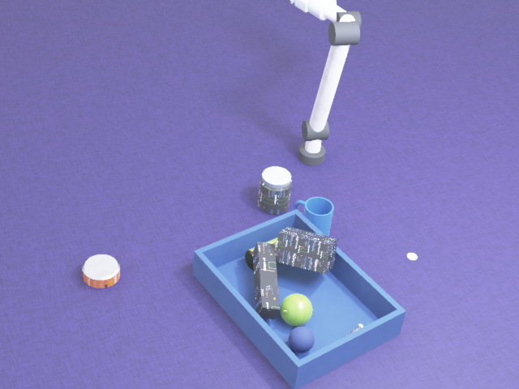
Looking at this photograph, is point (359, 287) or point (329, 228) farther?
point (329, 228)

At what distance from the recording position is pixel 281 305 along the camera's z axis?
196.9cm

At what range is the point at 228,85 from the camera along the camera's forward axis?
8.988 ft

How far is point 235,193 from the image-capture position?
2336 millimetres

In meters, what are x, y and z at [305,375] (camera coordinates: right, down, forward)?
(0.095, 0.377, 1.841)

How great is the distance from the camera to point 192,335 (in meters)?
1.942

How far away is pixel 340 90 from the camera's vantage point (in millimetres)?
2771

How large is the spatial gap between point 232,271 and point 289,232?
17.5 centimetres

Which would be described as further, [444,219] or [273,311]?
[444,219]

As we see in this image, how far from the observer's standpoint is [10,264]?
2066 millimetres

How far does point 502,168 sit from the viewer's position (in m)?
2.520

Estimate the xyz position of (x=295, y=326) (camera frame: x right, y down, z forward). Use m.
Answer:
(0.080, 0.293, 1.968)

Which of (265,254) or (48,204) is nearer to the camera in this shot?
(265,254)

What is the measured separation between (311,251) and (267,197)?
27.7cm

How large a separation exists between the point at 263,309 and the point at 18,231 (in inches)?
25.80

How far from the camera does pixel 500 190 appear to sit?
2.437 meters

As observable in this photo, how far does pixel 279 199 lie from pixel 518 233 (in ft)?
2.075
